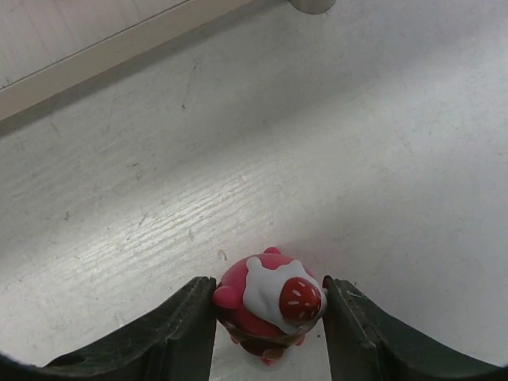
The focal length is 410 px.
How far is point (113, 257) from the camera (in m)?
0.18
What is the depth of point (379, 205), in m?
0.18
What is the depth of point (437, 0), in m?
0.18
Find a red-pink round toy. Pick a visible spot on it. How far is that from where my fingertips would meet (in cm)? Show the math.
Where the fingertips would meet: at (265, 271), depth ≈ 14.9 cm
Red-pink round toy: at (269, 301), depth ≈ 12.2 cm
Ahead = object depth - fingertip depth = 12.2 - 14.9 = -2.7 cm
Right of the fingertips ≈ 0.2 cm
Down from the fingertips ≈ 0.6 cm
Total distance = √(ahead² + right² + down²) = √((-2.7)² + 0.2² + 0.6²) = 2.8 cm
